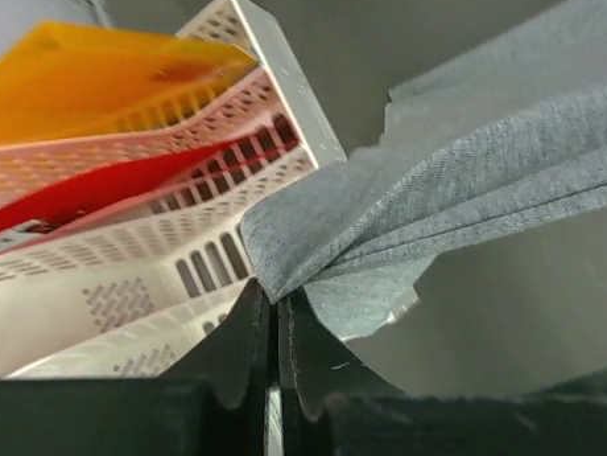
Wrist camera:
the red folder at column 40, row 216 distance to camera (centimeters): 27.1
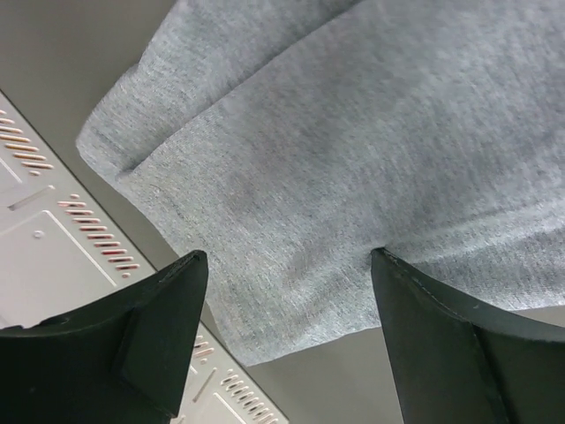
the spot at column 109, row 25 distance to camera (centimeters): 14.5
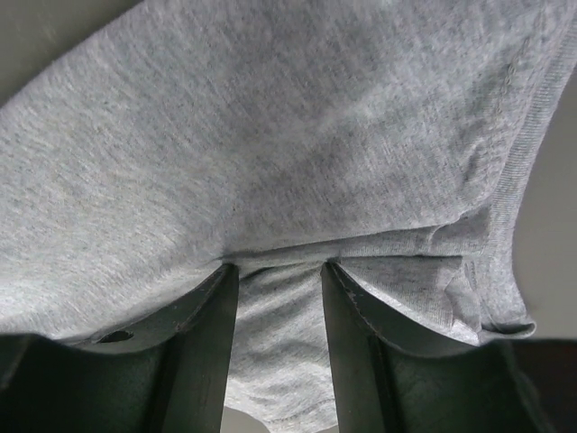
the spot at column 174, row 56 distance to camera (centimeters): 9.4
